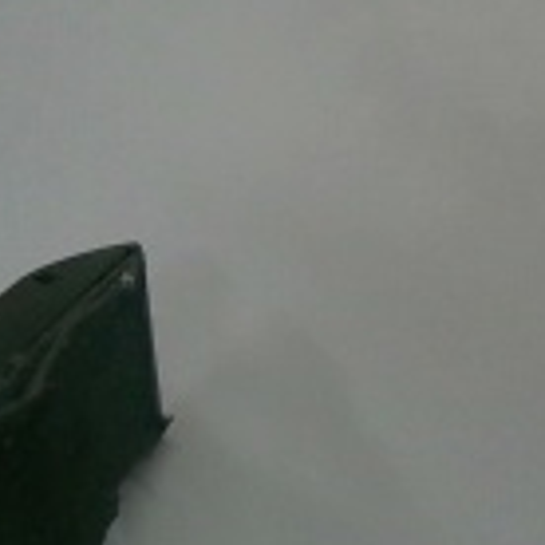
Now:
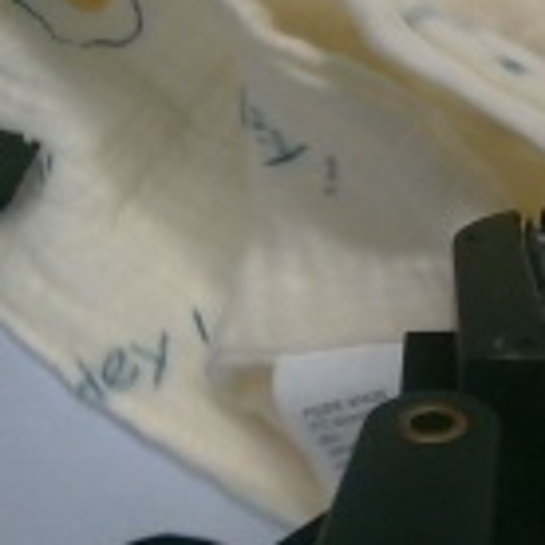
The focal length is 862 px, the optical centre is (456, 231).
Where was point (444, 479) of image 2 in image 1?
on the gripper
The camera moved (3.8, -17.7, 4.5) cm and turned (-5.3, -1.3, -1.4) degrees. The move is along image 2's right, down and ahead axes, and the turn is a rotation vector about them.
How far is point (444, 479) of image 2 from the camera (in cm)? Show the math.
In image 1: it moves with the camera, so can't triangulate
Estimated depth ≈ 6.4 cm
